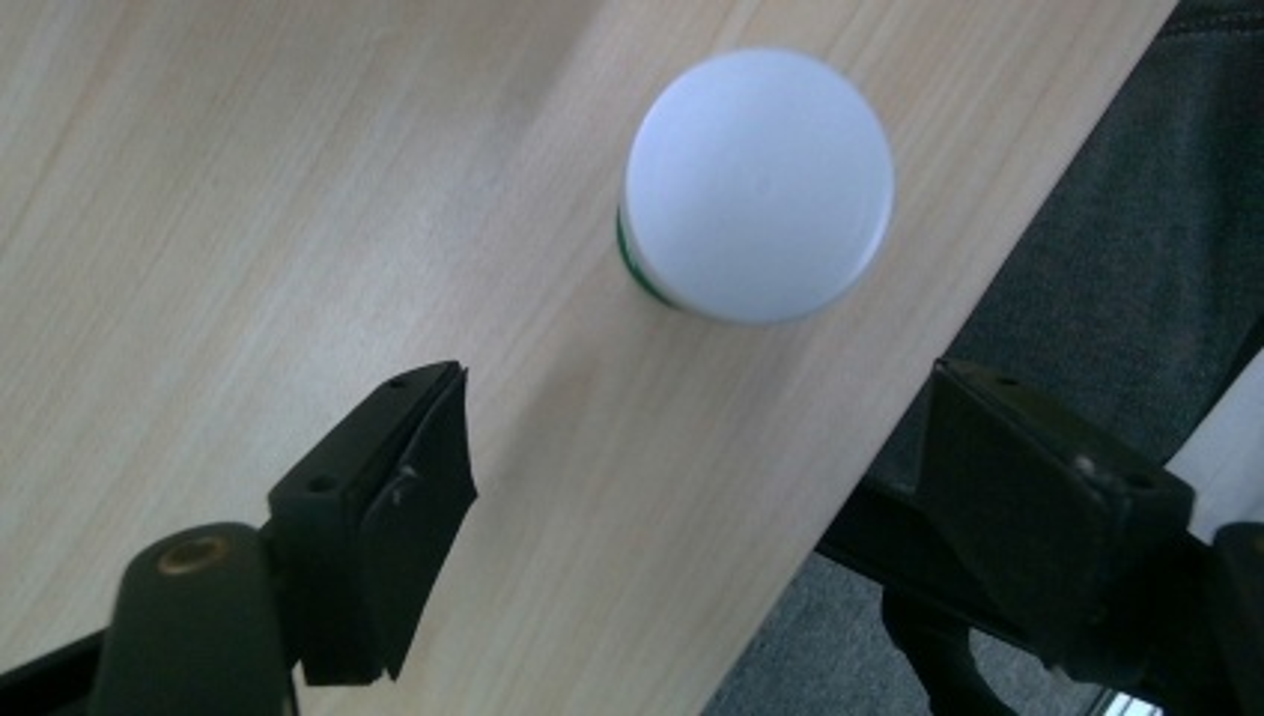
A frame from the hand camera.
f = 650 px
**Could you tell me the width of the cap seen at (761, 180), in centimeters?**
3.8 cm

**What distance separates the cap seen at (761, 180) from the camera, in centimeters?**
8.9 cm

